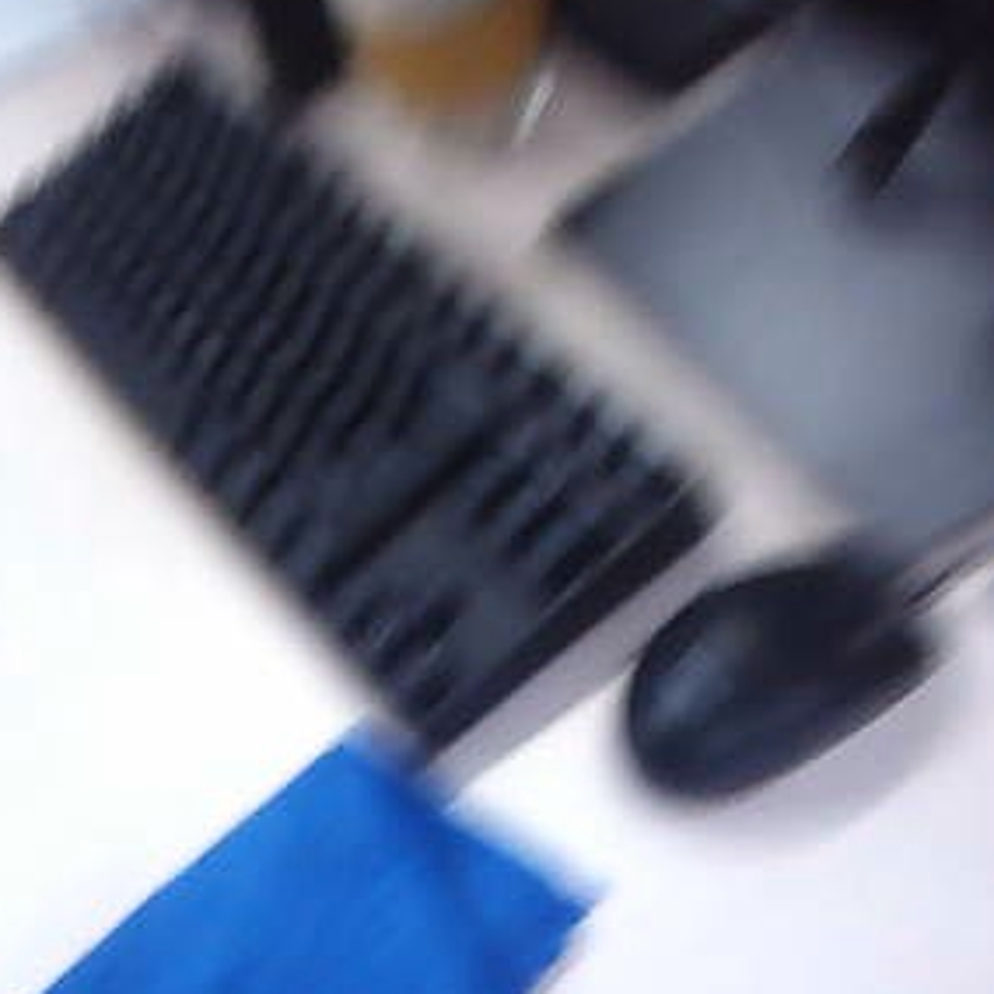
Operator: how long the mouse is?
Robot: 4.0 in, roughly.
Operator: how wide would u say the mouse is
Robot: It measures about 2.4 in.
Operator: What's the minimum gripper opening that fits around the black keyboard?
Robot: I'd put it at 5.0 in.
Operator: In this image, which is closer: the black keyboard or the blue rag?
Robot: The blue rag is nearer.
